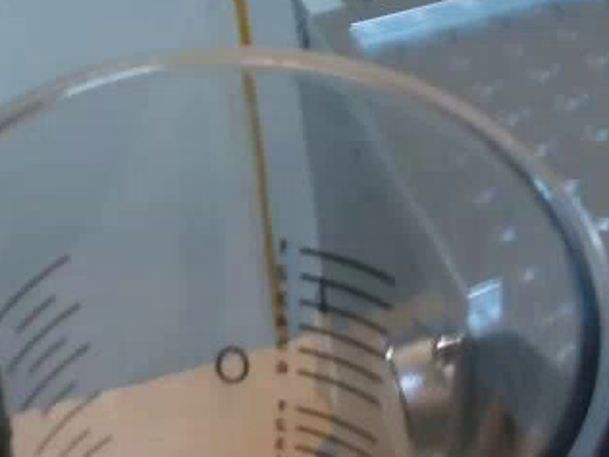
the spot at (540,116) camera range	34.1 cm
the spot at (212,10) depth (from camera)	108.8 cm
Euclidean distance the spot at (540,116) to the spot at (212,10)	78.2 cm
